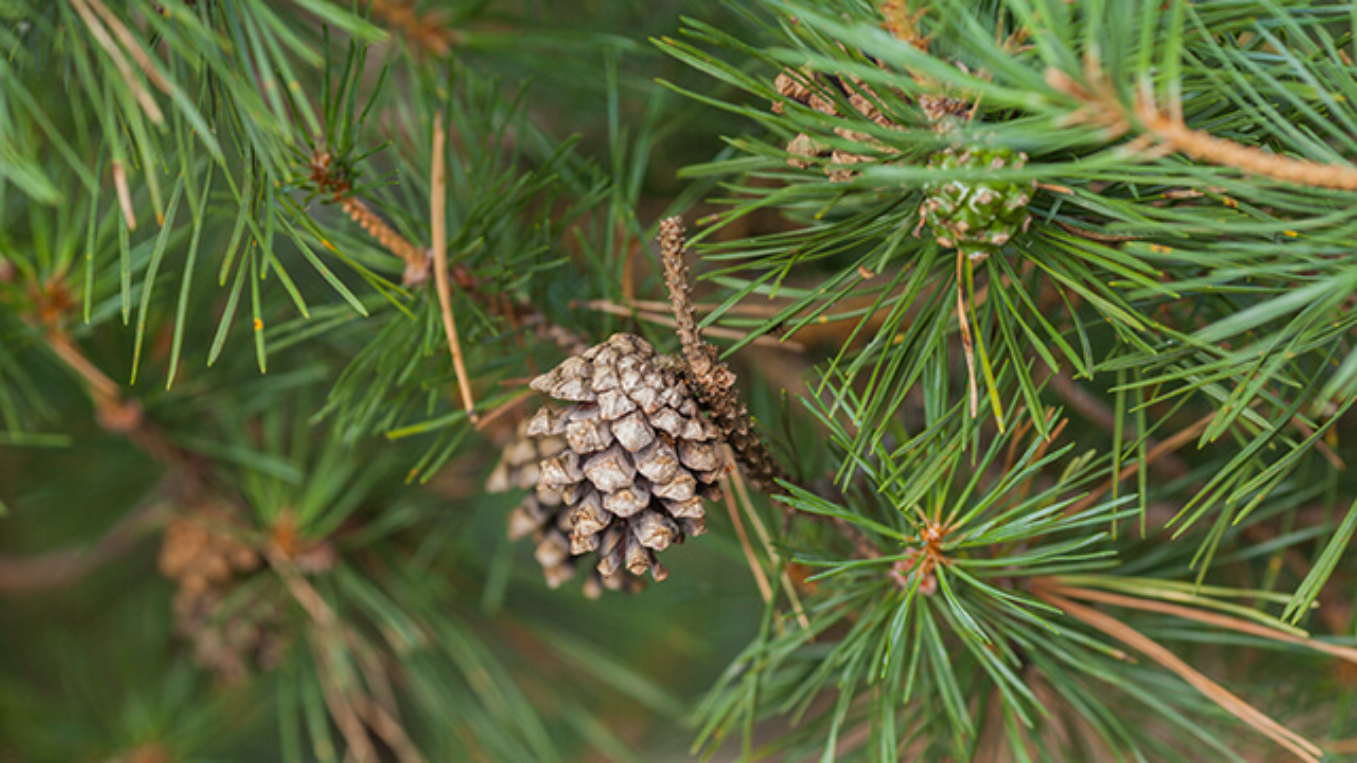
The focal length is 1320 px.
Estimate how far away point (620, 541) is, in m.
0.235
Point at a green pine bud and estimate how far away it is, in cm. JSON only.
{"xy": [976, 202], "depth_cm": 21.7}
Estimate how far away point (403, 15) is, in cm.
31.6
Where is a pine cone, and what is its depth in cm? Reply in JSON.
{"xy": [624, 456], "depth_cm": 22.9}
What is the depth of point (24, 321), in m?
0.318
